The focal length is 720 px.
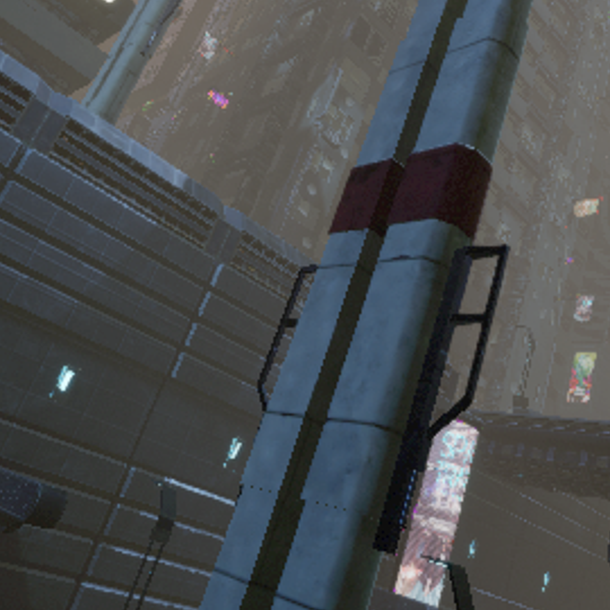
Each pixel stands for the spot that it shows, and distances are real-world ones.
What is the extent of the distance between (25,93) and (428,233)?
1402 centimetres

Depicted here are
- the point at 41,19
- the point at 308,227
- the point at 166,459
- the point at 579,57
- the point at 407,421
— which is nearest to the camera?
the point at 407,421

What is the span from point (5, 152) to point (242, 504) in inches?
495

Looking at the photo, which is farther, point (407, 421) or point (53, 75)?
point (53, 75)

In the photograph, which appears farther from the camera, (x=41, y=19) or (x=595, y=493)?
(x=41, y=19)

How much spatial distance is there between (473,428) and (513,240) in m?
27.2

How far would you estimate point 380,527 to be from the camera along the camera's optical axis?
7.49 meters

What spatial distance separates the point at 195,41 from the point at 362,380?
57.5m

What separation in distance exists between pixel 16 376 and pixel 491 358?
1616 inches

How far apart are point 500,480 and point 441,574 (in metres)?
5.13

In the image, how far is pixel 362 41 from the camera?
4122 cm

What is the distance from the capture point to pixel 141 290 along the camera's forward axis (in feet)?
66.4

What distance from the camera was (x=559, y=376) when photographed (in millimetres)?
58441

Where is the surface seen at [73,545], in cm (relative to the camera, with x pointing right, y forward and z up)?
(-542, 1888, -567)

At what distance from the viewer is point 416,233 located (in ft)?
28.2

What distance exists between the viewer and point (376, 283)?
876 cm

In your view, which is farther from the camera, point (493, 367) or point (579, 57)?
point (579, 57)

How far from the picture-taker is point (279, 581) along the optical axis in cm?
843

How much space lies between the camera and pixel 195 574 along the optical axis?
2093cm

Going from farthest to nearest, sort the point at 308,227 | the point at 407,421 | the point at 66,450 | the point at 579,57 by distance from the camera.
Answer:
1. the point at 579,57
2. the point at 308,227
3. the point at 66,450
4. the point at 407,421

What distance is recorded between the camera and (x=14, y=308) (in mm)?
18081

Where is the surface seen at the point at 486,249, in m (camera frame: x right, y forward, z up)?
(2.12, 8.09, 0.65)

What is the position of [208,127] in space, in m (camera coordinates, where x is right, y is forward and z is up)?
(-6.24, 48.79, 12.10)
